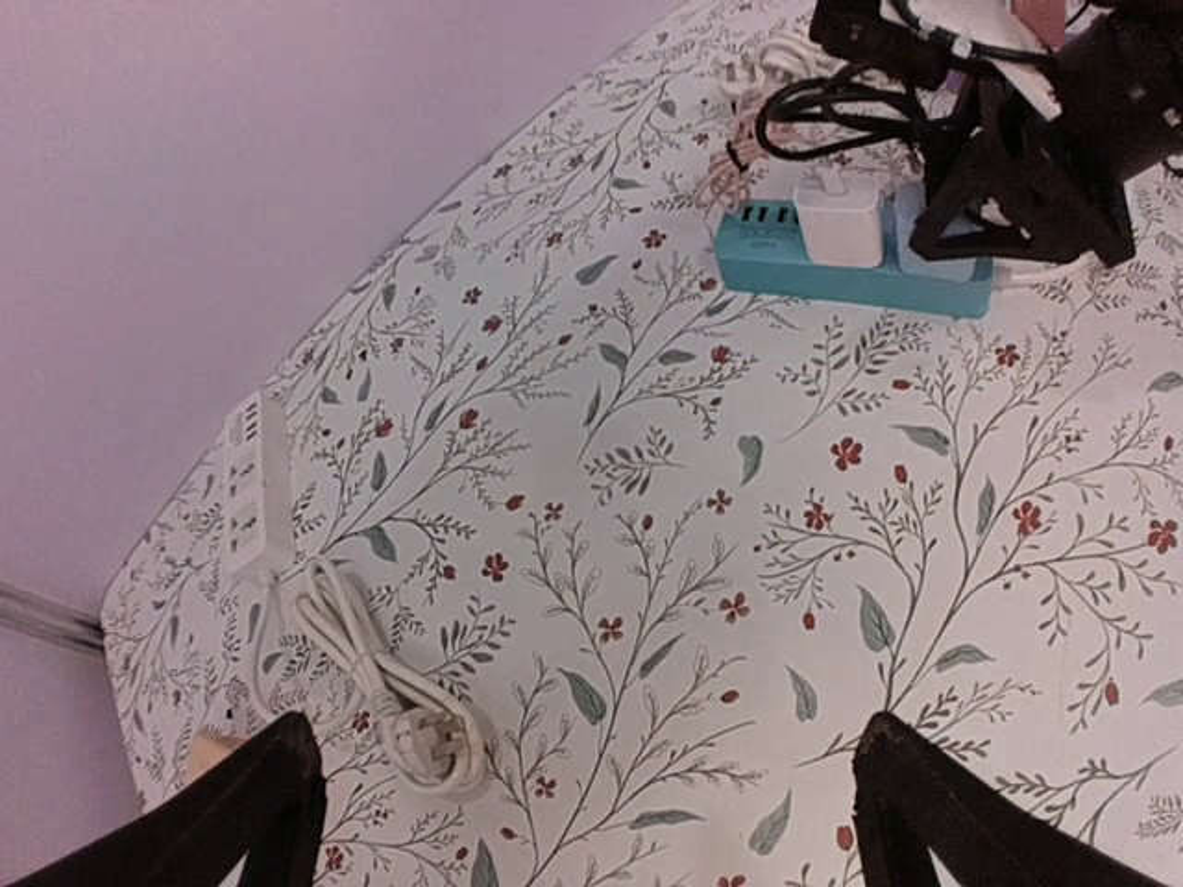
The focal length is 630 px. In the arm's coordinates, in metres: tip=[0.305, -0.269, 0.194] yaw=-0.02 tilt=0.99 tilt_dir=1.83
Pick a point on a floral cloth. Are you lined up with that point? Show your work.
Floral cloth: at (692, 525)
Where the gripper would land if it went straight down: (754, 750)
Error right in the picture ≈ -0.023 m
Error up in the picture ≈ 0.112 m
Picture right, in the arm's axes = (cos(yaw), sin(yaw)) = (cos(-0.02), sin(-0.02)) = (1.000, -0.020)
Picture up, in the arm's axes = (-sin(yaw), cos(yaw)) = (0.020, 1.000)
Move = error right · picture right + error up · picture up = -0.023 · (1.000, -0.020) + 0.112 · (0.020, 1.000) = (-0.021, 0.112) m
Target = tip + move = (0.305, -0.269) + (-0.021, 0.112) = (0.284, -0.157) m
Length of the move = √((-0.021)² + 0.112²) = 0.114 m
Lined up (within 0.02 m)? 0.114 ≥ 0.02, so no
